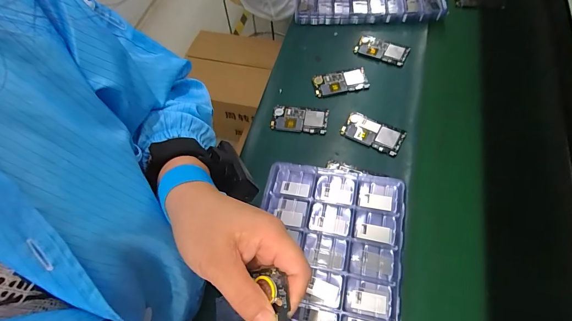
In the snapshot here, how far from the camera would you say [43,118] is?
0.179 meters

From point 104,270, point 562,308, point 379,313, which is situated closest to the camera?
point 104,270

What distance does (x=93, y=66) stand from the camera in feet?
0.660

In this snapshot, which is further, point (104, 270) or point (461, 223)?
point (461, 223)

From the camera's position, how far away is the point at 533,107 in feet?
1.876

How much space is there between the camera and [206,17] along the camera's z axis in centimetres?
121.9

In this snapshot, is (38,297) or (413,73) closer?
(38,297)

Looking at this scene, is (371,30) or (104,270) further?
(371,30)

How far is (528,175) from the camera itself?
21.35 inches

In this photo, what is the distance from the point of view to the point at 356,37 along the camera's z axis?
738 millimetres

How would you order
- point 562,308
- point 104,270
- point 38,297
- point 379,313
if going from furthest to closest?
point 562,308, point 379,313, point 104,270, point 38,297

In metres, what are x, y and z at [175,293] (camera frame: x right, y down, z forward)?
(-0.109, 0.131, 0.304)

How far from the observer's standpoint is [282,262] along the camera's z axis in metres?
0.209

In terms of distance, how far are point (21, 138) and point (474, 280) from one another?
0.680 m

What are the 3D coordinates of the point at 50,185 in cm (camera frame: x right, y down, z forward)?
(-13.8, 1.5, 18.2)

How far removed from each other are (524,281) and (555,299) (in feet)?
0.145

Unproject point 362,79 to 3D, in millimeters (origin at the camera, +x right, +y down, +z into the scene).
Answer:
(170, -180, 686)

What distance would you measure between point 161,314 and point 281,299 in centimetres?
16.6

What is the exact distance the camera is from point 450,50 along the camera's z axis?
27.06 inches

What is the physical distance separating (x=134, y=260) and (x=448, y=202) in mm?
566

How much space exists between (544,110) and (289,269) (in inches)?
23.82

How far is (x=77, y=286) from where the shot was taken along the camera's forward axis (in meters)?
0.189

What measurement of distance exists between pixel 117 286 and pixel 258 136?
1.564 ft
